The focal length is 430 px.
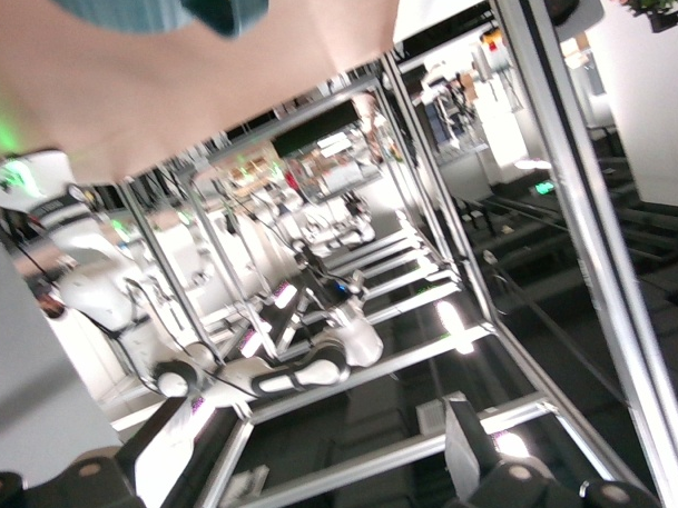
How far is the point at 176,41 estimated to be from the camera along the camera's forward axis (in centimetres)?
83.3

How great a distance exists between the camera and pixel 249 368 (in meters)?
1.115

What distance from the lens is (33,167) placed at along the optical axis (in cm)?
103.6

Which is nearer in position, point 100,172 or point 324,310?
point 324,310

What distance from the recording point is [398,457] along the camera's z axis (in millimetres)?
1191

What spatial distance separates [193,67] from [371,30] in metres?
0.596

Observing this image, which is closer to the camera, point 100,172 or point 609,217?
point 609,217

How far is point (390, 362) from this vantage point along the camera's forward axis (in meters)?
1.726

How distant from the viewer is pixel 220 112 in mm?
1470

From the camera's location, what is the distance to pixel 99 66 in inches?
31.23

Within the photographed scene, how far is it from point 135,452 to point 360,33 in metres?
1.378

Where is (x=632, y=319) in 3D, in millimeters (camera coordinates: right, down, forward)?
(366, 82, 524)

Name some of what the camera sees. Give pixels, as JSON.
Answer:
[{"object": "cup", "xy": [155, 6]}]

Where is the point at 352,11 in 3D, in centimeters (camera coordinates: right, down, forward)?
(3.4, -61.1, 108.9)

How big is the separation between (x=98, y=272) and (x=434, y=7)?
1277 millimetres

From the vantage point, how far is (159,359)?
1121mm

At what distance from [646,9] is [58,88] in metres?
1.570

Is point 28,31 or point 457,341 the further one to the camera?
point 457,341
